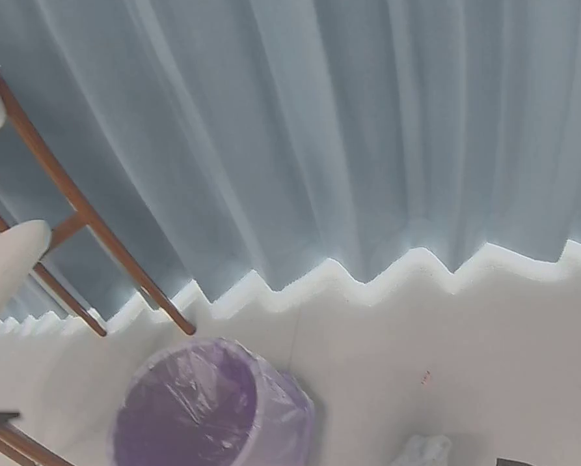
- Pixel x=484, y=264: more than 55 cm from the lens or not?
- Yes.
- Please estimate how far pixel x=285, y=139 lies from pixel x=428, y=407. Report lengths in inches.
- 21.7 in.
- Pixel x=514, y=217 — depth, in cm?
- 61.5 cm.
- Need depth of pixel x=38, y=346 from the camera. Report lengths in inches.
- 40.4 in.
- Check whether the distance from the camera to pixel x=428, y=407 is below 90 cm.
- Yes.
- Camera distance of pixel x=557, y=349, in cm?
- 47.9 cm.
